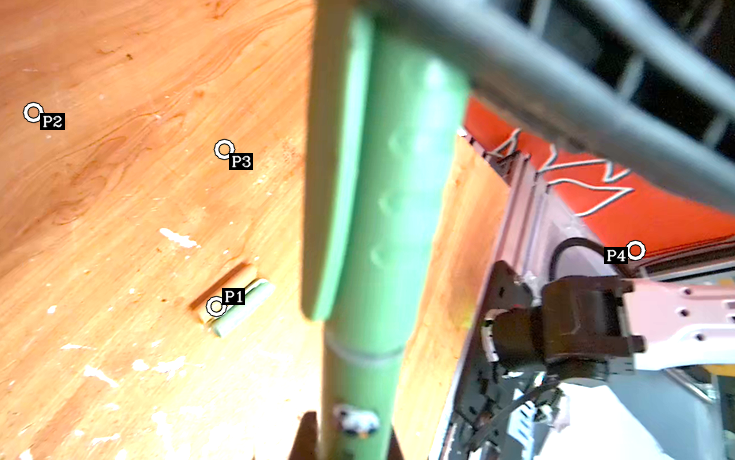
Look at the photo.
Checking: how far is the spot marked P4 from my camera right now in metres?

Roughly 0.686 m.

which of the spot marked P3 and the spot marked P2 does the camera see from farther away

That's the spot marked P3.

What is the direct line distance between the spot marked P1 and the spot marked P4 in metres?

Somewhere around 0.697 m.

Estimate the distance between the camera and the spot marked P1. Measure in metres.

Roughly 0.286 m from the viewpoint.

